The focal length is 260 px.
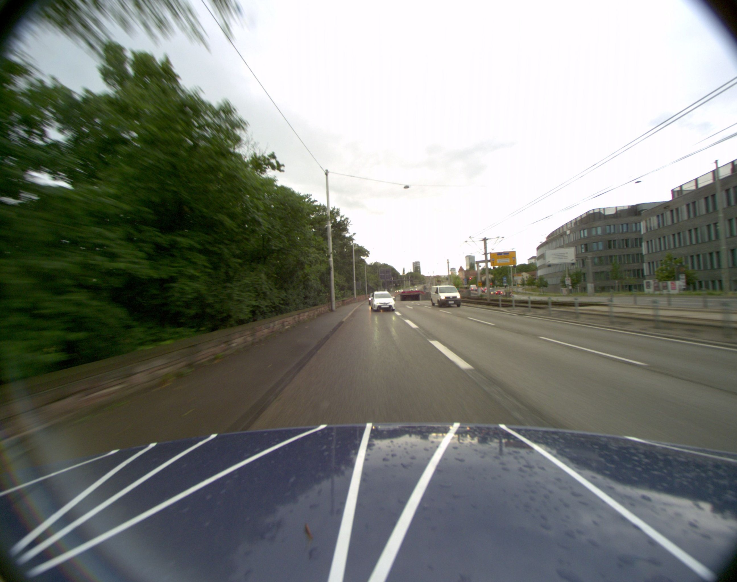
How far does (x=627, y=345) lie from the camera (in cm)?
736

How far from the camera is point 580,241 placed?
66.2 metres

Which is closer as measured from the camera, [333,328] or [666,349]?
[666,349]

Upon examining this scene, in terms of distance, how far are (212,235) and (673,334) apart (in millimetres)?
13896

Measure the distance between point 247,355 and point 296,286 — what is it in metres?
7.71

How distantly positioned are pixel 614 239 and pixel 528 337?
7569cm

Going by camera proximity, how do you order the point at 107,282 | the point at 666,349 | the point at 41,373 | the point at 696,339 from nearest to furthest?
the point at 41,373 < the point at 107,282 < the point at 666,349 < the point at 696,339

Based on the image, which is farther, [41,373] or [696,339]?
[696,339]

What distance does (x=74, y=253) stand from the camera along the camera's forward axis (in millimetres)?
4229

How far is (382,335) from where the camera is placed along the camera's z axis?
10087 mm

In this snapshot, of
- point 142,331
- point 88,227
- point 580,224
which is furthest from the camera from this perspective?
point 580,224

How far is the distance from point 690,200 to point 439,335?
169 feet

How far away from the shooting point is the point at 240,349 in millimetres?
6991

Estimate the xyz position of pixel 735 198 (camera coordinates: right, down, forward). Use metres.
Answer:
(43.22, -11.31, 30.64)

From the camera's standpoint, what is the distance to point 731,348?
6.34 metres

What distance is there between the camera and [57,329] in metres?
3.42

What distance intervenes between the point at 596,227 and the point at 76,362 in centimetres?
8586

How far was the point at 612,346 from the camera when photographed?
288 inches

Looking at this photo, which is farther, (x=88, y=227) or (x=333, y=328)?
(x=333, y=328)

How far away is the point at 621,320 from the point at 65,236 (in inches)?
673

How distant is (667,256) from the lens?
35732 mm

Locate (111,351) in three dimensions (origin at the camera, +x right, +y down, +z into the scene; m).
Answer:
(-4.92, 1.10, 4.93)

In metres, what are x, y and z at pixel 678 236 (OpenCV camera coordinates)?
(45.69, -8.55, 38.30)
